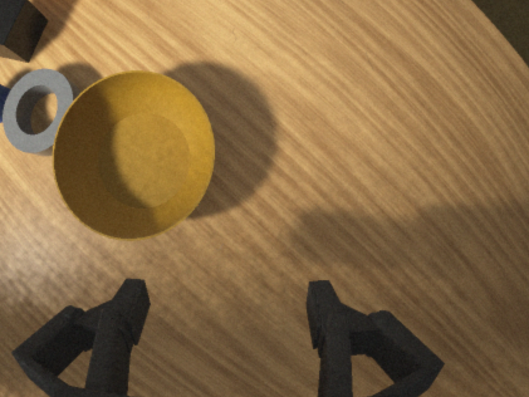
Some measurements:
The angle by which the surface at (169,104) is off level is 52 deg.
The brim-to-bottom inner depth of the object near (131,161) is 3.1 cm.
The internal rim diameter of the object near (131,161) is 8.6 cm.
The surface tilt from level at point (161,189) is 0 deg.
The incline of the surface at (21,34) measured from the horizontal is 90 deg.
